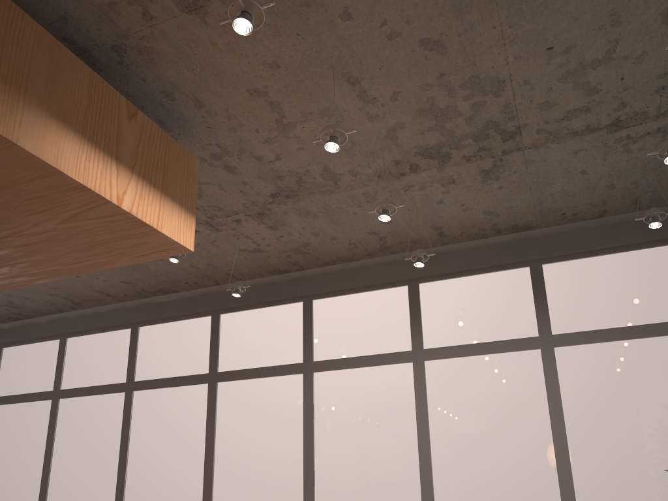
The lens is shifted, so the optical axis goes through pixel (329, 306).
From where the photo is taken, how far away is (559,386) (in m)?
4.34

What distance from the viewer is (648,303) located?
4264 millimetres

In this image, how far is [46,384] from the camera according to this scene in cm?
644

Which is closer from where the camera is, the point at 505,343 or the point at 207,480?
the point at 505,343

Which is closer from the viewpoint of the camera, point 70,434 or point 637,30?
point 637,30

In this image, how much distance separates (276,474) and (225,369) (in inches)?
45.0

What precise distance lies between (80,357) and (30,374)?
74 centimetres

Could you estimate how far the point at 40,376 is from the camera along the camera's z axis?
6.51 m

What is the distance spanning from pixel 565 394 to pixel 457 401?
0.81 metres

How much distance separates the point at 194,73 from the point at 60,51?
2.22 feet

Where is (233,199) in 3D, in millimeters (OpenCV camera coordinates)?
(-699, -777, 4200)

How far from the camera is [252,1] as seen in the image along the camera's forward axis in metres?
2.06

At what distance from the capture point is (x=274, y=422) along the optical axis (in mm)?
5196

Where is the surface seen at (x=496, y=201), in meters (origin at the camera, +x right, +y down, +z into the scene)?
(1.24, -0.78, 4.29)

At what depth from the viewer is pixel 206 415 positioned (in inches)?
216

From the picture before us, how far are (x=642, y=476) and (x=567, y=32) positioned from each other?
9.69 ft

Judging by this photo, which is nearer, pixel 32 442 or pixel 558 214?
pixel 558 214

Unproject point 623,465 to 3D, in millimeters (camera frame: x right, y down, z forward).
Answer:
(2056, 1114, 4035)

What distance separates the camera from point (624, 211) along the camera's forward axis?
4.47m

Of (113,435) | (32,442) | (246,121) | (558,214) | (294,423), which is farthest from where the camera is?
(32,442)

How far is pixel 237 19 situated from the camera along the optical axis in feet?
6.64

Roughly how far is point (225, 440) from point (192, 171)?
2.90 metres

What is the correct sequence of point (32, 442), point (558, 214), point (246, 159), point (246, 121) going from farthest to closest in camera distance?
point (32, 442)
point (558, 214)
point (246, 159)
point (246, 121)
